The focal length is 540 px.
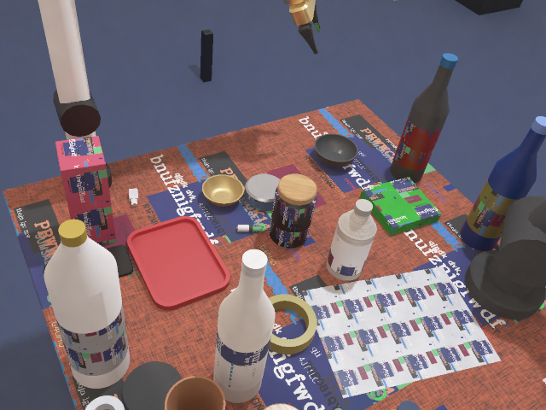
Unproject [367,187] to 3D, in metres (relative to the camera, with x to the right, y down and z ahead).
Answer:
(0.205, -0.038, 1.176)

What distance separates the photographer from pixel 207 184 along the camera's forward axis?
1.132 metres

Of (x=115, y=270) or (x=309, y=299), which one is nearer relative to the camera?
(x=115, y=270)

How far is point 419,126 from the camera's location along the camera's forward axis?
1137 mm

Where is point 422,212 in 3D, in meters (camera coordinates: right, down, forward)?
(0.315, 0.015, 1.141)

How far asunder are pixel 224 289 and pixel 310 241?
209 millimetres

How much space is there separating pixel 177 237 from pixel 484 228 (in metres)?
0.605

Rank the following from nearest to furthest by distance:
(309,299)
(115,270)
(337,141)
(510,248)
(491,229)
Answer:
(115,270), (510,248), (309,299), (491,229), (337,141)

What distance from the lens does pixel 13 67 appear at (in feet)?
8.028

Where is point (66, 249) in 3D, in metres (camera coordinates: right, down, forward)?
(-0.242, 0.053, 0.636)

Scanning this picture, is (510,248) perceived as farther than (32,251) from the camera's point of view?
No

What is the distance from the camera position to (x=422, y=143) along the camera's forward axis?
1.158 metres

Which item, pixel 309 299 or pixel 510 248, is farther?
pixel 309 299

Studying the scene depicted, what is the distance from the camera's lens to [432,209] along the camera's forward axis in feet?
3.773

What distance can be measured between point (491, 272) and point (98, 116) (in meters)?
0.776

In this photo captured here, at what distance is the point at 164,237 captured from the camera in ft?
3.415

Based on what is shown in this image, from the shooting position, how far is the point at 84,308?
673 millimetres

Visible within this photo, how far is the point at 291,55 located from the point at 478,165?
3.613 feet

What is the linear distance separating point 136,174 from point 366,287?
53.6 centimetres

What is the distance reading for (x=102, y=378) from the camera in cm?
80.3

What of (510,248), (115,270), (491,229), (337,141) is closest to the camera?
(115,270)

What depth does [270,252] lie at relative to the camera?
104.8 cm

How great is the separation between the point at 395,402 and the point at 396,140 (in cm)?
69.3
